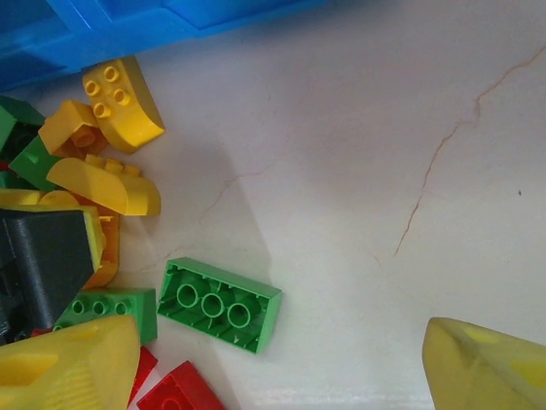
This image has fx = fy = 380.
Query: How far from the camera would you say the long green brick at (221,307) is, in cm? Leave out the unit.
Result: 20.5
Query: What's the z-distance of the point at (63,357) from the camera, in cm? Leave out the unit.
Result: 7.1
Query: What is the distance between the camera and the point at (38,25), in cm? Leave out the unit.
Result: 20.3
